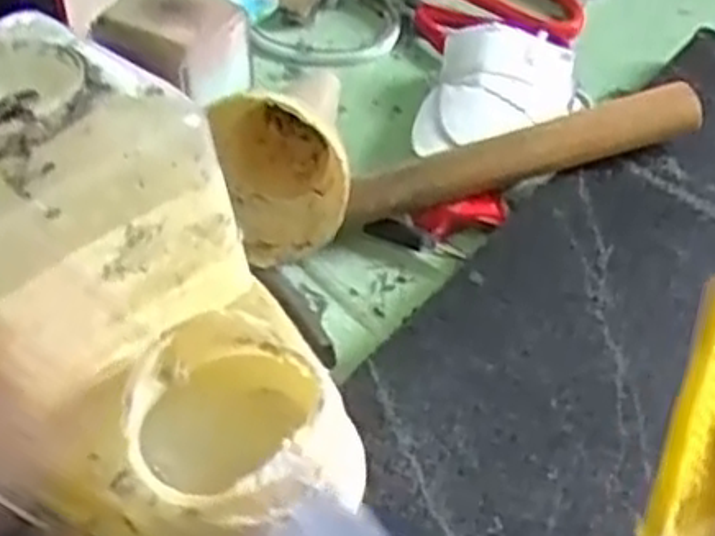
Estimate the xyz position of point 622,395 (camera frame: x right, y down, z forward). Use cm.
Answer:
(10.7, 5.2, 39.6)

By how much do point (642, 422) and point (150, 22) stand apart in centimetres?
29.6

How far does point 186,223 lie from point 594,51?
31.7 cm

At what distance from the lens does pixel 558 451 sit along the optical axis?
14.83 inches

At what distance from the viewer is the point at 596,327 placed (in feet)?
1.369

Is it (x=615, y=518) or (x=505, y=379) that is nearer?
(x=615, y=518)

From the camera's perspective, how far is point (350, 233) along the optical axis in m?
0.472

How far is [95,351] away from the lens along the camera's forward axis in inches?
13.65

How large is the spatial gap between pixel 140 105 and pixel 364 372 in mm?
136

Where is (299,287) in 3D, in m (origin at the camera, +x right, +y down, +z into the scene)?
(-0.026, 0.009, 0.458)

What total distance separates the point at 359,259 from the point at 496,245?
0.218 feet

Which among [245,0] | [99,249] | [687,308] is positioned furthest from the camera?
[245,0]

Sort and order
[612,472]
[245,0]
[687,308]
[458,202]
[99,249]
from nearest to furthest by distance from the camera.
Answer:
[99,249] < [612,472] < [687,308] < [458,202] < [245,0]

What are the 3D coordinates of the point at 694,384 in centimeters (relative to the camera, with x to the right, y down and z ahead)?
(8.4, 2.9, 24.0)

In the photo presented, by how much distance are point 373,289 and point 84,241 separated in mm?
164

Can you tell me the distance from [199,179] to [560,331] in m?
0.164

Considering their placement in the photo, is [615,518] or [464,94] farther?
[464,94]

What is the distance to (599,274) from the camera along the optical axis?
435mm

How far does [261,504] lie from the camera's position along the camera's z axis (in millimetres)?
315

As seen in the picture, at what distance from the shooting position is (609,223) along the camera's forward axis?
0.451m

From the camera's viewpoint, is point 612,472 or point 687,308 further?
point 687,308

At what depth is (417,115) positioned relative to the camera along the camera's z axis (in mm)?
507

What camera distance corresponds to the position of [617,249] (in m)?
0.442
